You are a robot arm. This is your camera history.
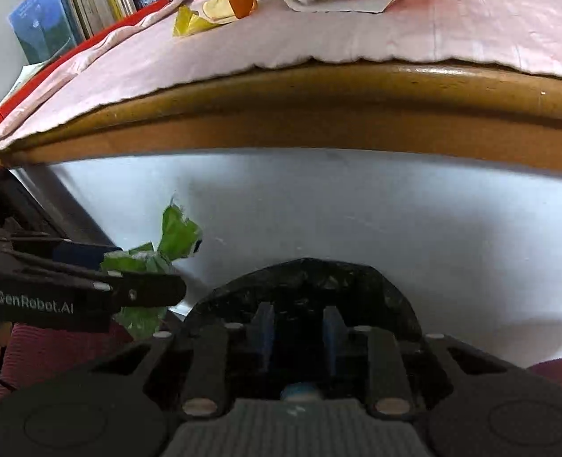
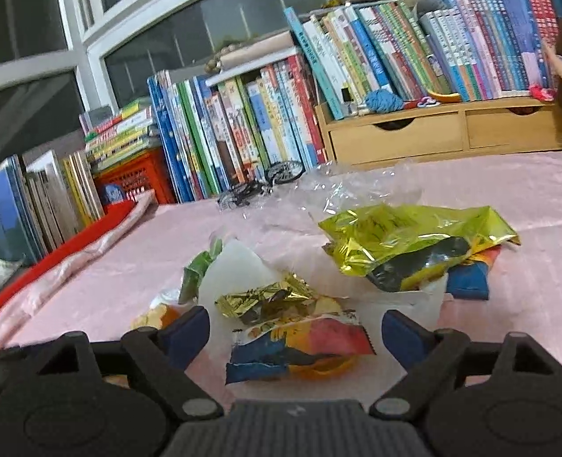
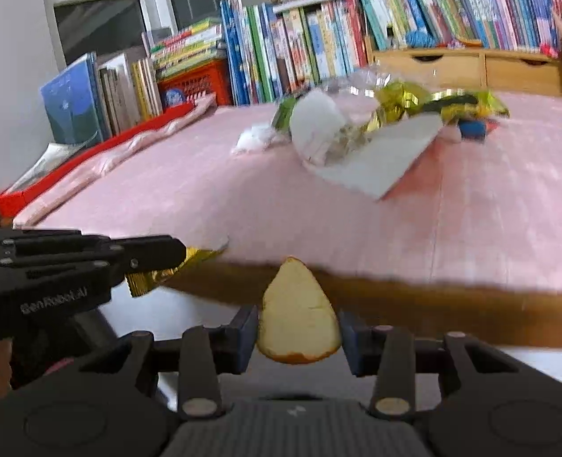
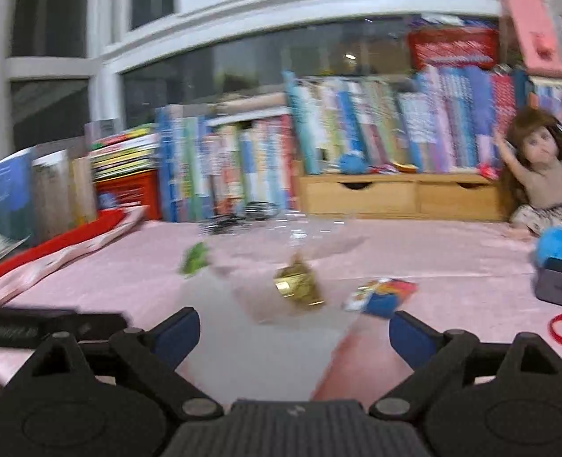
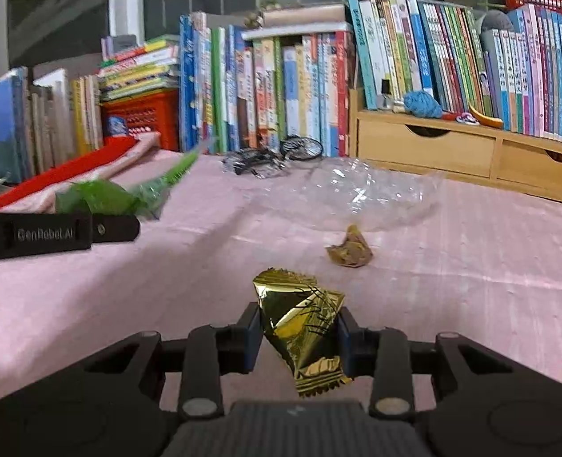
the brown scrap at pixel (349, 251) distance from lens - 28.0 centimetres
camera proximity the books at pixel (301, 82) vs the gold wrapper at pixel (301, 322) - the gold wrapper
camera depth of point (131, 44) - 83.9 centimetres
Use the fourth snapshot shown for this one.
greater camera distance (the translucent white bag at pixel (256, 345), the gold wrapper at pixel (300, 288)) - the gold wrapper
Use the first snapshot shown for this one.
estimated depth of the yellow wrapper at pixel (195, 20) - 27.6 centimetres
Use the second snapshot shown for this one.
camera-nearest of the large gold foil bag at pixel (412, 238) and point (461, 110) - the large gold foil bag at pixel (412, 238)
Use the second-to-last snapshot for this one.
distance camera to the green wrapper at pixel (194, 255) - 39.3 centimetres
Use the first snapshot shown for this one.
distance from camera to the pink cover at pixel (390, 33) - 15.2 centimetres
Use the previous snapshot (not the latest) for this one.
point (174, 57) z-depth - 100.2 centimetres
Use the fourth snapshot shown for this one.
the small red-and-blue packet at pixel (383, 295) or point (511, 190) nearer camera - the small red-and-blue packet at pixel (383, 295)
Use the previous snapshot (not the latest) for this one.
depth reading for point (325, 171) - 72.3 centimetres
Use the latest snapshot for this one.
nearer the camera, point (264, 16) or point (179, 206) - point (179, 206)
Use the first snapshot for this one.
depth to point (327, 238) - 33.4 centimetres
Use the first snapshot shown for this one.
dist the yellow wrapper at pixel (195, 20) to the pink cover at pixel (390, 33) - 21.5 centimetres
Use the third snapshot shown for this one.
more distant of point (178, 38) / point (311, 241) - point (178, 38)
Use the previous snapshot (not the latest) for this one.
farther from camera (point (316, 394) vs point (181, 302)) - point (181, 302)
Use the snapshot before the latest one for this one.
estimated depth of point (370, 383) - 23.3 centimetres
